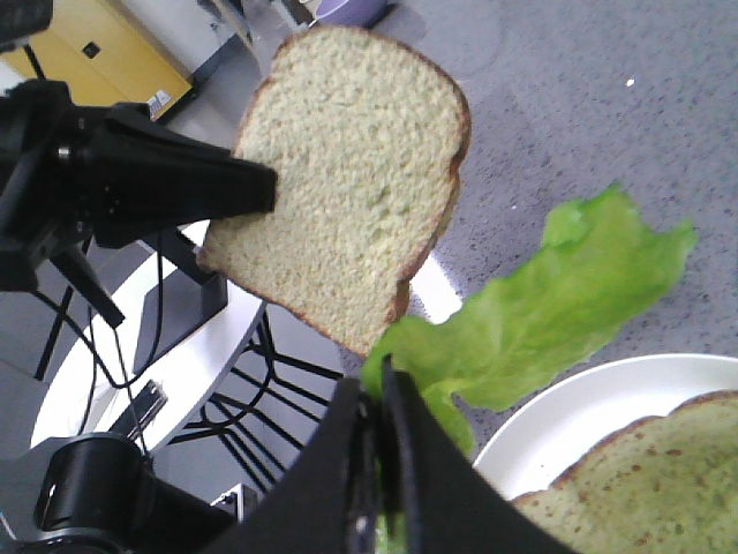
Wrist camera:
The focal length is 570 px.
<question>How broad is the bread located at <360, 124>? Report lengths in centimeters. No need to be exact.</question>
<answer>10 cm</answer>
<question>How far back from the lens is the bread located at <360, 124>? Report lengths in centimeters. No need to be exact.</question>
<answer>25 cm</answer>
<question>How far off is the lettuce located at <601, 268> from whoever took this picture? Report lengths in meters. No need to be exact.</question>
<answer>0.16 m</answer>
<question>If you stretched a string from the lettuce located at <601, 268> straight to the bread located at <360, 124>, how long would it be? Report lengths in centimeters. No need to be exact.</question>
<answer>13 cm</answer>
